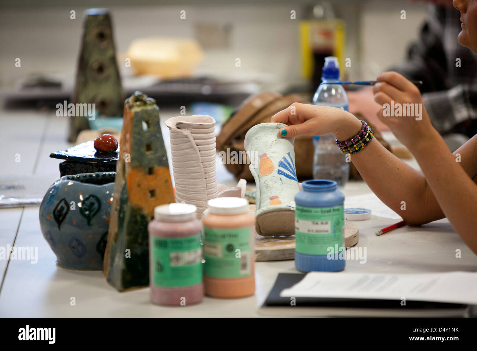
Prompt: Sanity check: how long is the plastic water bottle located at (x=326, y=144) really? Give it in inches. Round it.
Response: 10 in or so.

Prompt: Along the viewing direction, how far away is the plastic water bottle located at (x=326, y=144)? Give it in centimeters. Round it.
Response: 179 cm or so.

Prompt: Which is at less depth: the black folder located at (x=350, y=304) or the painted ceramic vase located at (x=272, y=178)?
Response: That's the black folder.

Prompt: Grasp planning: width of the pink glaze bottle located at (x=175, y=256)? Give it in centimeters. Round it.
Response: Maybe 7 cm.

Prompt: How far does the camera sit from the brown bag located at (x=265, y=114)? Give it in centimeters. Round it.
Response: About 176 cm from the camera.

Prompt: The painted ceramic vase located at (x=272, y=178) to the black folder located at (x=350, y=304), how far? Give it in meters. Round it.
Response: It's about 0.29 m.

